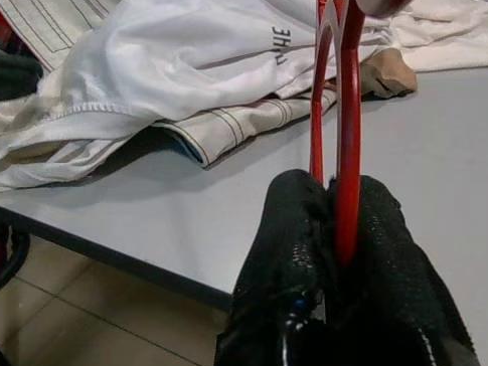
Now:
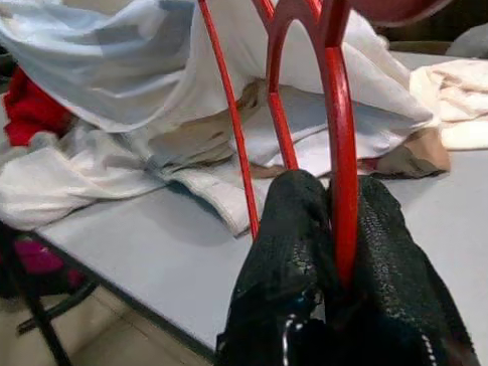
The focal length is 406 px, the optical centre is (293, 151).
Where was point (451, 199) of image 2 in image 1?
[425, 116]
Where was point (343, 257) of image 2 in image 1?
on the gripper
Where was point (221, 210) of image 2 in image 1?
[187, 137]
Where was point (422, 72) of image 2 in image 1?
hidden
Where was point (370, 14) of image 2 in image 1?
on the gripper
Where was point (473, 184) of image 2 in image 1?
[443, 101]
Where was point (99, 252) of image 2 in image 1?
[36, 200]
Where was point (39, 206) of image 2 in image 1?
out of view
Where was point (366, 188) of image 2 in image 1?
on the gripper
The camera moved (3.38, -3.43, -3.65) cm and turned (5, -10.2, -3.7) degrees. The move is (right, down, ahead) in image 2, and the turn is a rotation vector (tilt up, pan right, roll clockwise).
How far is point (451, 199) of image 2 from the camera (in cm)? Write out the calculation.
Same point in image 1: (425, 116)
Lens distortion: small
With the camera's turn undone = (425, 116) rotated by (-5, 10.2, 3.7) degrees = (511, 162)
Parallax in x = 511 - 451 = 60 px
Pixels from centre = 511 - 293 = 218 px
Depth = (focal length * move right - pixels from centre * move ahead) / parallax = (406 * 3.38 - 218 * (-3.65)) / 60 = (1372.28 - (-795.7)) / 60 = 2167.98 / 60 = 36.1 cm
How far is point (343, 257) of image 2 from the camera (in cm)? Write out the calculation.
Same point in image 1: it moves with the camera, so can't triangulate
Depth by eye: about 6.6 cm
